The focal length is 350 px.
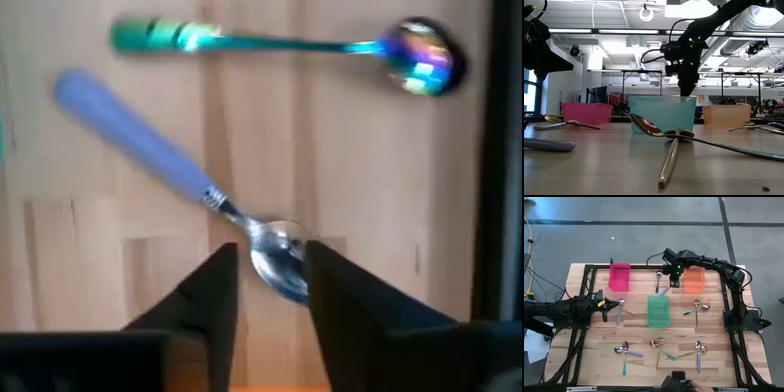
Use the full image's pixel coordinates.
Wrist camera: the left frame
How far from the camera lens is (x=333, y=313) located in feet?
0.263

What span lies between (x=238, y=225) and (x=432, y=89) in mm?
112

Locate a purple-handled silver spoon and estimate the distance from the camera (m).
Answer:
(151, 142), 0.161 m

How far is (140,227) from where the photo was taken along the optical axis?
169 mm

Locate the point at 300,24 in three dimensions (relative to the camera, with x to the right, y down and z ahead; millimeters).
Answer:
(18, -80, 166)

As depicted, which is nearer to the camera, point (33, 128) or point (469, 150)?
point (33, 128)

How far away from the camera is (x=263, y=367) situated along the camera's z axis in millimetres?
186

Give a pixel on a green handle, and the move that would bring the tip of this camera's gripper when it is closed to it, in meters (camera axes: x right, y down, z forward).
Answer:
(287,43), offset (0.008, -0.088, 0.053)

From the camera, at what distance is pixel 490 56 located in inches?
6.92

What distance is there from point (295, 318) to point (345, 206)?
0.064m

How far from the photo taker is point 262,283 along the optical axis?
0.180m

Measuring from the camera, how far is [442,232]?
0.189 metres

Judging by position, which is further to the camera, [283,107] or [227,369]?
[283,107]

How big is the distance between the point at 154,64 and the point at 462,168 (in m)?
0.162

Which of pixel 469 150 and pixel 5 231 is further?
pixel 469 150

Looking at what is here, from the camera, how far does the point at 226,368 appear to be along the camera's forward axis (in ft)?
0.250

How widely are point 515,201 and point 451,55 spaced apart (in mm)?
75

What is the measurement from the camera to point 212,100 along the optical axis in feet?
0.542

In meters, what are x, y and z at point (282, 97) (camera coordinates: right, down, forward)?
(0.010, -0.047, 0.169)
